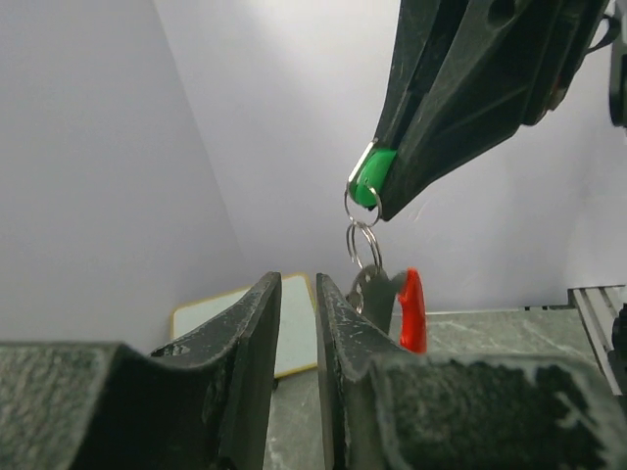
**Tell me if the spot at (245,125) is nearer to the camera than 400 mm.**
No

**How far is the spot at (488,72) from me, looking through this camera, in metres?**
That's 0.152 m.

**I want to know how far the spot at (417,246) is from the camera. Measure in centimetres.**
The camera is 80.1 cm from the spot at (417,246).

